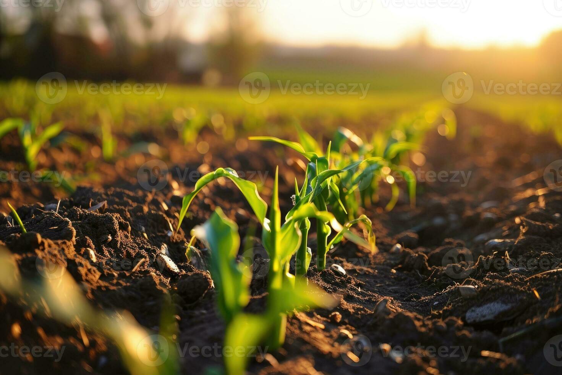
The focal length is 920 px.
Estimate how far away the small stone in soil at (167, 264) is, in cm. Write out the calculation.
Opposite edges: (156, 256), (178, 273)
Actual size ~ 4.2 cm
Apparent size = sqrt((178 - 156)**2 + (273 - 256)**2) = 28 px
Distance = focal length * actual size / apparent size = 920 * 4.2 / 28 = 138.0 cm
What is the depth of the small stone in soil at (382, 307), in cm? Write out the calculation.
Opposite edges: (383, 298), (382, 315)
Actual size ~ 2.6 cm
Apparent size = sqrt((383 - 382)**2 + (315 - 298)**2) = 17 px
Distance = focal length * actual size / apparent size = 920 * 2.6 / 17 = 140.7 cm
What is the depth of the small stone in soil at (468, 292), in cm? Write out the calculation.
Opposite edges: (458, 290), (477, 290)
Actual size ~ 2.8 cm
Apparent size = 477 - 458 = 19 px
Distance = focal length * actual size / apparent size = 920 * 2.8 / 19 = 135.6 cm
